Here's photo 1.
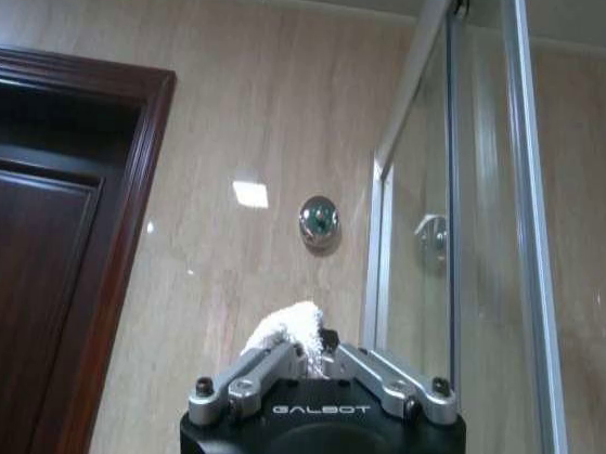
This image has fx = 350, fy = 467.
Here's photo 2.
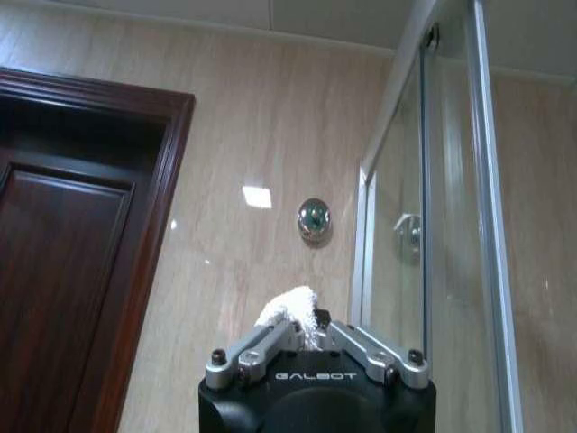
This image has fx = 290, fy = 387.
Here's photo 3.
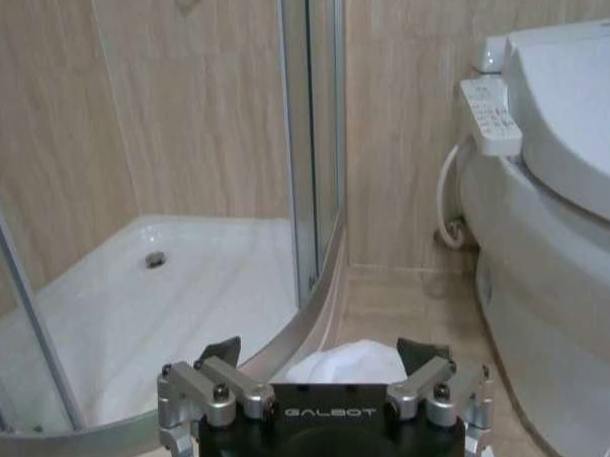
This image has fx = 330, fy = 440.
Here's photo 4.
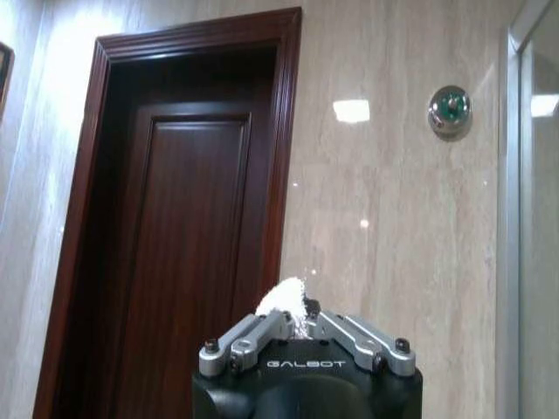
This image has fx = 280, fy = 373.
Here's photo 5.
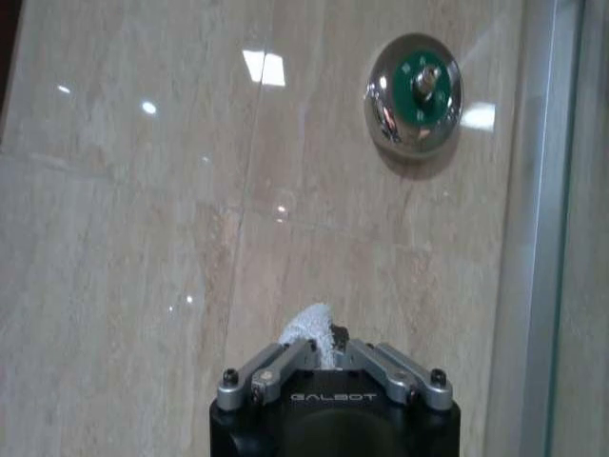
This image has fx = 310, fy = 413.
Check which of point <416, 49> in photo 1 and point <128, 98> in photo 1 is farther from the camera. point <128, 98> in photo 1
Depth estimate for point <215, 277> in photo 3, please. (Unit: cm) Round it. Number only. 101
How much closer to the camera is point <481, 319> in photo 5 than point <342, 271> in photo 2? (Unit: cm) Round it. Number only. 46
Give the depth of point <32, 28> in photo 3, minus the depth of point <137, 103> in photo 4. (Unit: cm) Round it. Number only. -24
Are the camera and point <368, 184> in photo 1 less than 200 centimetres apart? Yes.
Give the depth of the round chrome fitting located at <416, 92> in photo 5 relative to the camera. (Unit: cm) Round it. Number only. 27
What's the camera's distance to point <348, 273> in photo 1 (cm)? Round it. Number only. 77
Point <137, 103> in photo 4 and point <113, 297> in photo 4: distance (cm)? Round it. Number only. 58
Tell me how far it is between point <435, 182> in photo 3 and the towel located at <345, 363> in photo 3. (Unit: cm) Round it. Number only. 58
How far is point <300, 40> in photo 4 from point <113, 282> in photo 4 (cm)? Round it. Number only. 94
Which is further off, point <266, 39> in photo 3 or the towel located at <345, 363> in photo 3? point <266, 39> in photo 3
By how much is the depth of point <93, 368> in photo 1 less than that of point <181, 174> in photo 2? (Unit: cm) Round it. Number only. 15
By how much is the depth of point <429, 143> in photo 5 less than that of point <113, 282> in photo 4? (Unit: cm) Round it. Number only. 79
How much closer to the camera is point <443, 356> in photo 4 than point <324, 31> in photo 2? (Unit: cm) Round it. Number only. 28
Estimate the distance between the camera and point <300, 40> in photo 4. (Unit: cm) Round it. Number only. 84
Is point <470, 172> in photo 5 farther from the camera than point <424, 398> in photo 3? Yes.
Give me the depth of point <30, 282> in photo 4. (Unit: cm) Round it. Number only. 108
